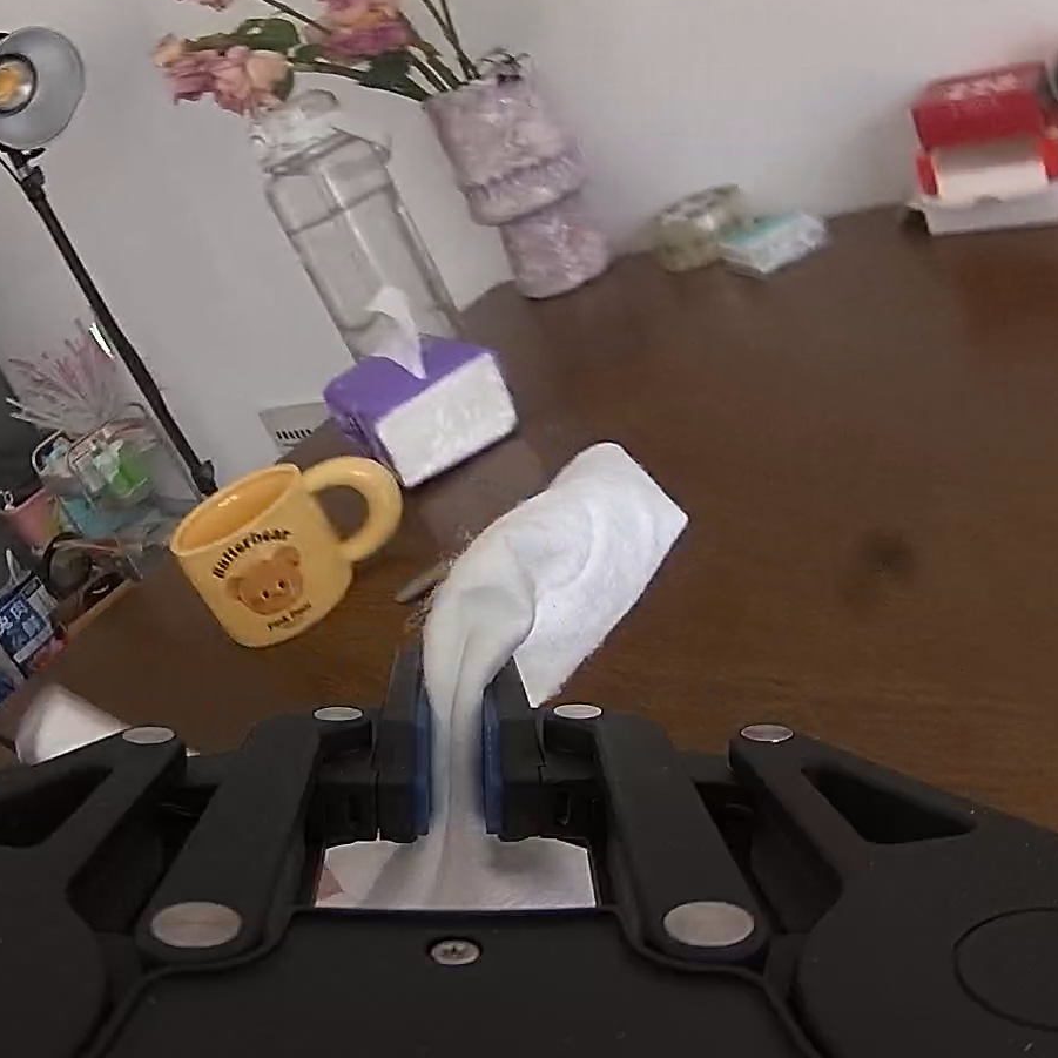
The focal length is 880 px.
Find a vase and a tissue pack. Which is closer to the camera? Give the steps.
Vase: pixel (518, 166), depth ≈ 80.9 cm
Tissue pack: pixel (433, 420), depth ≈ 59.7 cm
Comparison: 59.7 < 80.9
Closer: tissue pack
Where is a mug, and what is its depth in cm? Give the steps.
Location: (263, 553)
Endpoints: (205, 600), (388, 469)
Size in the image = √((388 − 205)² + (600 − 469)²) = 225 px
Real size ≈ 13.7 cm
Distance from the camera = focal length × real size / size in the image = 880 × 13.7 / 225 = 53.6 cm
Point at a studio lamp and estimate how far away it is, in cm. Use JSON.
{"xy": [15, 86], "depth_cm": 106.1}
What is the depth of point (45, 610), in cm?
246.5
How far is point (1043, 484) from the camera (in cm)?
31.6
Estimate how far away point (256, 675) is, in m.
0.498
